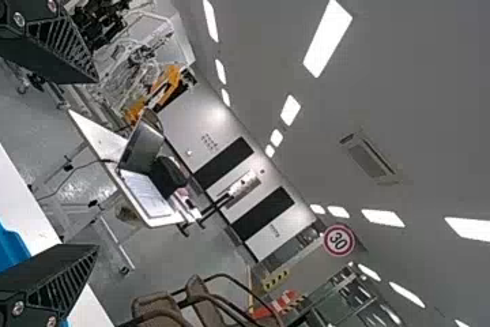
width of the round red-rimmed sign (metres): 0.47
